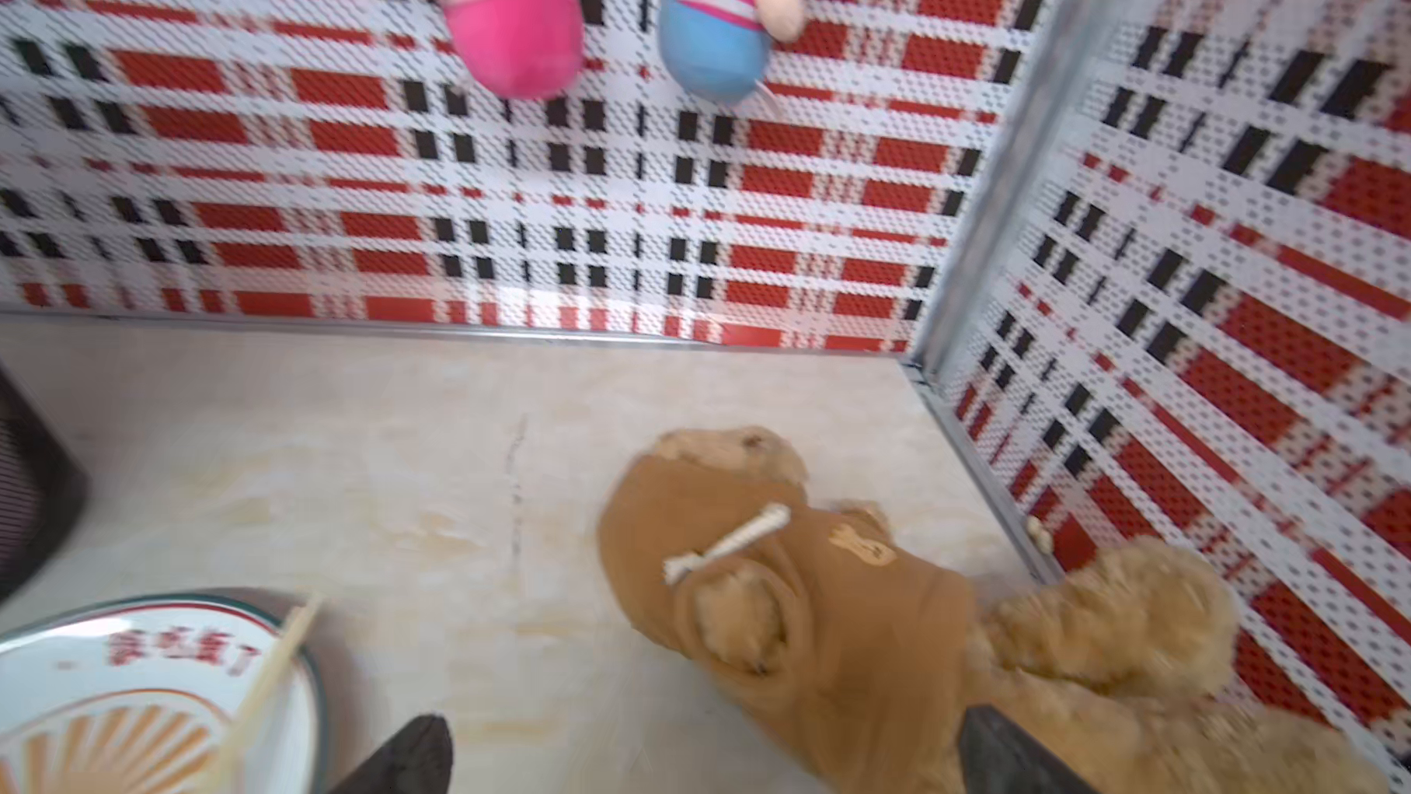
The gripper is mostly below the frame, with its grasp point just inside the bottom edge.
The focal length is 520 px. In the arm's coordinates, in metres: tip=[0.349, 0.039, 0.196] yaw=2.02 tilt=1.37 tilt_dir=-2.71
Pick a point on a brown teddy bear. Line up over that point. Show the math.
Brown teddy bear: pixel (836, 631)
Going straight down, the gripper lands: below the picture
Gap right in the picture: about 0.058 m
Gap up in the picture: about 0.075 m
Picture right, in the arm's axes = (cos(yaw), sin(yaw)) = (cos(2.02), sin(2.02)) = (-0.434, 0.901)
Picture up, in the arm's axes = (-sin(yaw), cos(yaw)) = (-0.901, -0.434)
Move = gap right * picture right + gap up * picture up = 0.058 * (-0.434, 0.901) + 0.075 * (-0.901, -0.434) = (-0.093, 0.020) m
Target = tip + move = (0.349, 0.039) + (-0.093, 0.020) = (0.256, 0.059) m
Distance to move = sqrt((-0.093)^2 + 0.020^2) = 0.095 m
Already lined up (within 0.02 m)? 0.095 >= 0.02, so no
